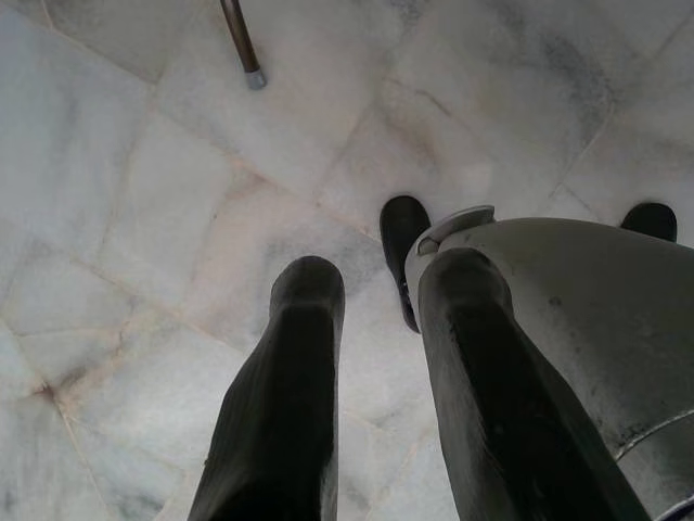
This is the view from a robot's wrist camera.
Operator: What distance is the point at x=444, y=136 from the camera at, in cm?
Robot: 57.8cm
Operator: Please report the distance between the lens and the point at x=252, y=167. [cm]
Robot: 59.2cm
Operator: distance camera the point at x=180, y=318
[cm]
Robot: 62.9cm
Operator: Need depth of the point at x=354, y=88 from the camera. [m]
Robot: 0.578m
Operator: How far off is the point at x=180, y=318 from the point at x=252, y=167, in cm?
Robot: 23.7cm
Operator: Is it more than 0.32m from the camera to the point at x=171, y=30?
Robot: yes
